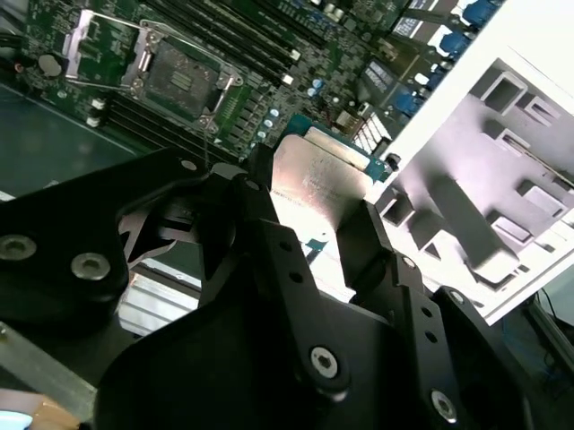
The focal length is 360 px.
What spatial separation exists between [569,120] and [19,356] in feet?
1.532

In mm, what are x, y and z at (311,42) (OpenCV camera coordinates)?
(23, -152, 316)

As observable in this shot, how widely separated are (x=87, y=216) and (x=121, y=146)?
33.0cm

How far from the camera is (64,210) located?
0.075 m

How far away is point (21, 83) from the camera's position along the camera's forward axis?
13.65 inches

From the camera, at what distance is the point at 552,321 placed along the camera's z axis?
1198 mm

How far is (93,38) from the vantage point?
0.325 meters

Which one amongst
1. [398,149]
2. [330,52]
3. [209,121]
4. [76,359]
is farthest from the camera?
[209,121]

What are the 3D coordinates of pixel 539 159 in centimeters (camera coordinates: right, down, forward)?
(25.9, -5.4, 35.9)

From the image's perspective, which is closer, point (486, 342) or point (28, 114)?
point (486, 342)

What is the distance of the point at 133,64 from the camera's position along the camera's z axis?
0.325m

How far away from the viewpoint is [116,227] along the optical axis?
0.078 meters

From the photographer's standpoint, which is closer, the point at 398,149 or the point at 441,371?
the point at 441,371

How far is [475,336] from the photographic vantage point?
0.321 feet

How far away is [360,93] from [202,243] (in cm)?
27.3

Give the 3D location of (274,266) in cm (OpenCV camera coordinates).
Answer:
(-0.2, 1.2, 8.0)

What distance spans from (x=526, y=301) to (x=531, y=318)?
54 millimetres

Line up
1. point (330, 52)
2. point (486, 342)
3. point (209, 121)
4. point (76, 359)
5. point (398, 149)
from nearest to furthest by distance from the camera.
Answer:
point (76, 359) → point (486, 342) → point (398, 149) → point (330, 52) → point (209, 121)

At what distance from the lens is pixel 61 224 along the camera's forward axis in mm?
72

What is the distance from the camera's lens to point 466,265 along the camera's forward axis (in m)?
0.458

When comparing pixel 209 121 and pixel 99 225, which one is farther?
pixel 209 121

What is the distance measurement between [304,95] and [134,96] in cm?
16.7

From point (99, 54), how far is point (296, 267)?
1.133 ft
